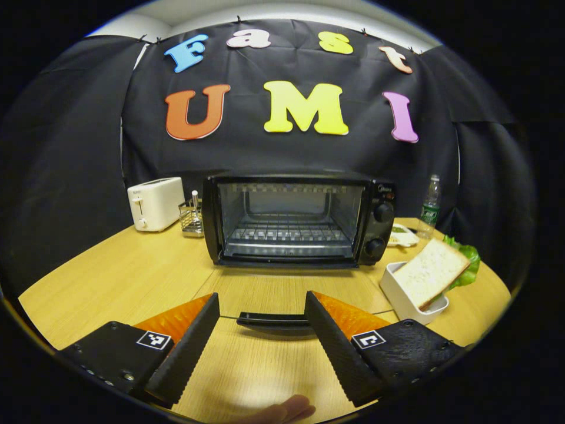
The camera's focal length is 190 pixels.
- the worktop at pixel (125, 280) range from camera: 9 in
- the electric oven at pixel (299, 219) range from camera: 20 in
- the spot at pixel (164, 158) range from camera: 25 in
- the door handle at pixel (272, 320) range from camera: 7 in
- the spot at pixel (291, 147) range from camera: 25 in
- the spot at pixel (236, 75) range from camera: 23 in
